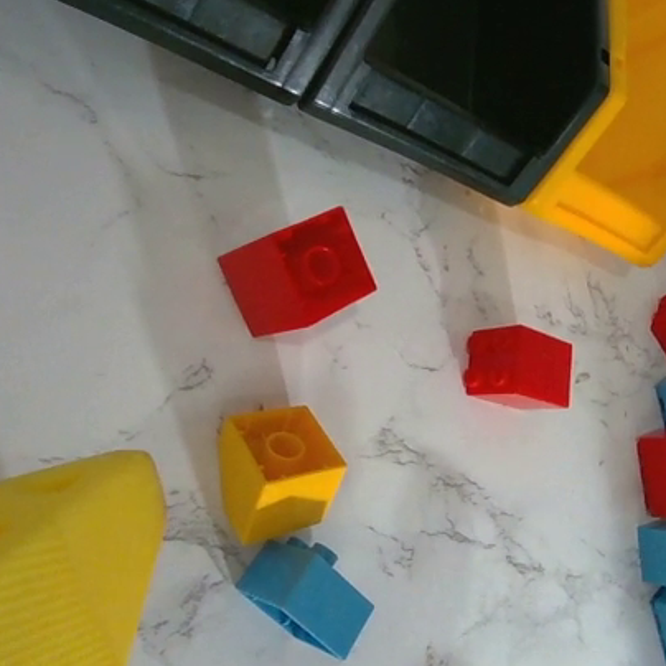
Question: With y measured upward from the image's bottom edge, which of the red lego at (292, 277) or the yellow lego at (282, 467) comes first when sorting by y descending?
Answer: the red lego

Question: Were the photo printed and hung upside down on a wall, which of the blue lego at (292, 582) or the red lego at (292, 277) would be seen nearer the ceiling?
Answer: the blue lego

